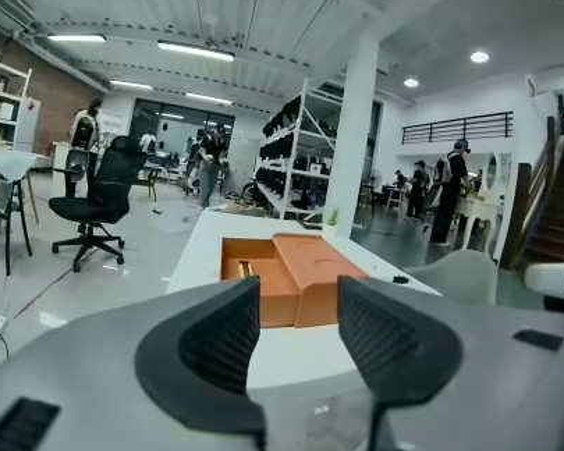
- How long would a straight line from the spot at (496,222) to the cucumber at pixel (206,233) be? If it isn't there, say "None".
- None
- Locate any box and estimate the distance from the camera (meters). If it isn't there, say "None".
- (300,283), 0.34 m
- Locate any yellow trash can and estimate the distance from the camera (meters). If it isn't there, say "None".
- None
